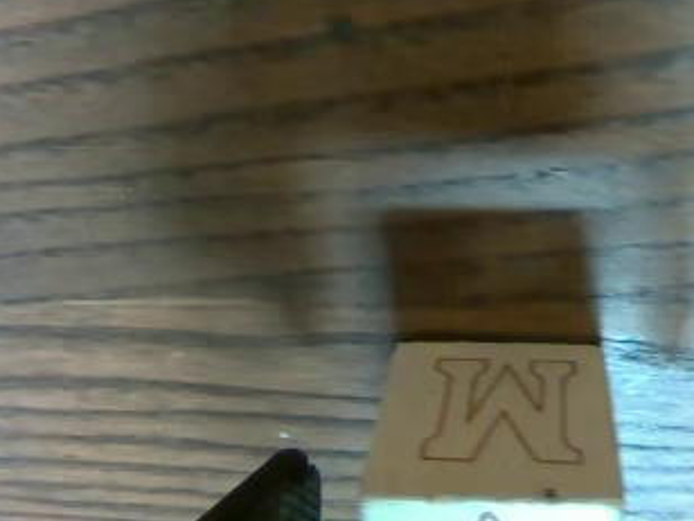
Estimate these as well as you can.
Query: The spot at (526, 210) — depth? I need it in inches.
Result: 4 inches
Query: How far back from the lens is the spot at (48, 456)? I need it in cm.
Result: 14 centimeters
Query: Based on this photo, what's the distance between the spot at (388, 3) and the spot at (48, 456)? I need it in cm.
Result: 10 centimeters
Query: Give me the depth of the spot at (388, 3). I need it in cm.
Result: 9 centimeters
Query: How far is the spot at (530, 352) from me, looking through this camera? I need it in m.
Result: 0.10 meters
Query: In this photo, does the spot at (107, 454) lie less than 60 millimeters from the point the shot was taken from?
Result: No
